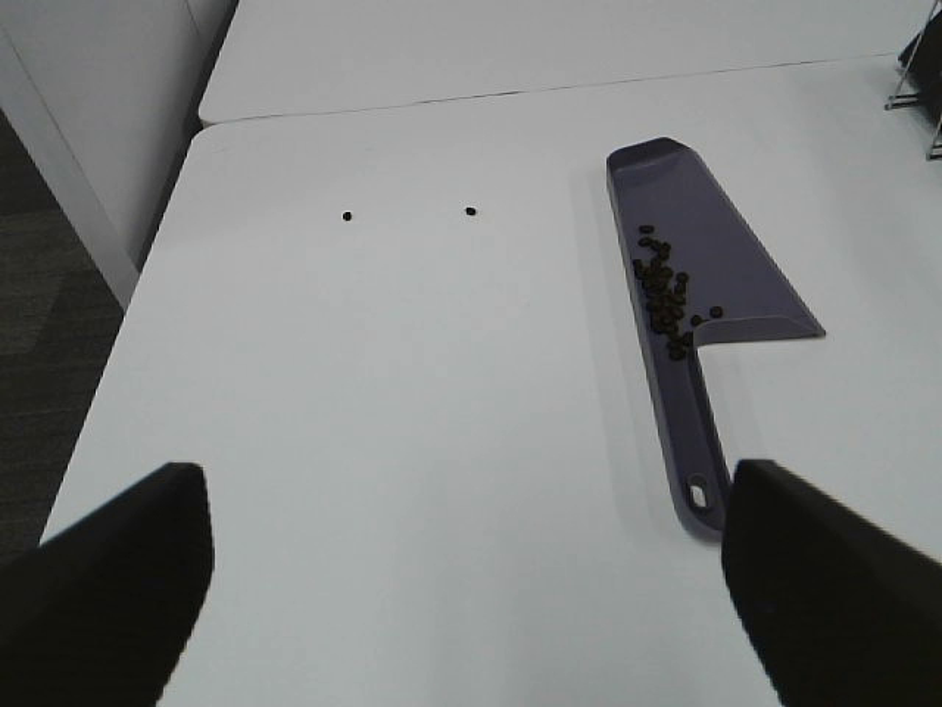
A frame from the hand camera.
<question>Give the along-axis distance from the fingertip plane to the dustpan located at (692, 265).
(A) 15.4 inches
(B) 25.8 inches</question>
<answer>A</answer>
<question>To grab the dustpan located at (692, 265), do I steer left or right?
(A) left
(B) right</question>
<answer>B</answer>
